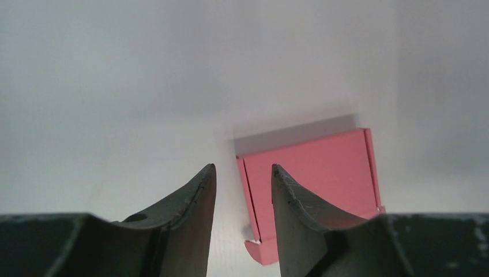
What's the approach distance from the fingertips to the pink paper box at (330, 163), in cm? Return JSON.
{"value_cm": 4.7}
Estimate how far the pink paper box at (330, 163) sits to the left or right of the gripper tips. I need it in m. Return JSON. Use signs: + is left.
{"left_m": -0.080}
